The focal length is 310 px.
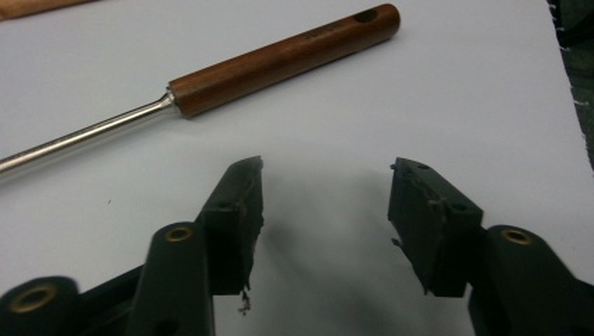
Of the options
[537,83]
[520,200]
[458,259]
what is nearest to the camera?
[458,259]

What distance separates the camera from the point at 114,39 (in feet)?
0.593

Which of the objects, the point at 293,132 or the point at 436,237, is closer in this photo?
the point at 436,237

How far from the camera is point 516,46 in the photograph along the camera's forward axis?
0.176 m

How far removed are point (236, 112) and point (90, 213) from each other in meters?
0.076

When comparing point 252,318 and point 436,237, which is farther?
point 252,318

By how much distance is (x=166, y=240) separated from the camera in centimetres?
6.5

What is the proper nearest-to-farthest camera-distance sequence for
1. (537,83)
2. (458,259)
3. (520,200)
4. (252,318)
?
(458,259)
(252,318)
(520,200)
(537,83)

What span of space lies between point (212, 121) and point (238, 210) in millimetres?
88

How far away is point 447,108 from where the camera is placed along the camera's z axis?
152 millimetres

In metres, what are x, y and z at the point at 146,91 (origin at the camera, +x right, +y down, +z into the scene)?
(-0.078, -0.040, 0.158)

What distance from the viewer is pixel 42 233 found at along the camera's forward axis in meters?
0.119

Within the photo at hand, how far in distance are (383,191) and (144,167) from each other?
0.104 meters

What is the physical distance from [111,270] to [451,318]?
12.1 cm

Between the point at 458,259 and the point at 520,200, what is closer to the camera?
the point at 458,259

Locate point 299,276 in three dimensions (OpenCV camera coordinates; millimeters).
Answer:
(1, 40, 111)

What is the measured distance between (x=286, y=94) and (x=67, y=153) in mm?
105

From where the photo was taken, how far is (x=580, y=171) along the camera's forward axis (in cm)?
13.4

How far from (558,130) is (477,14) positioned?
9.4 centimetres

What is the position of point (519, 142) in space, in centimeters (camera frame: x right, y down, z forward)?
(10.4, -1.2, 14.2)

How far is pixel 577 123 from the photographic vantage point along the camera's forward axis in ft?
0.482

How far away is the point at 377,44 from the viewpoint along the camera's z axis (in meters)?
0.178

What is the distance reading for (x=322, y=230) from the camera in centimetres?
12.0
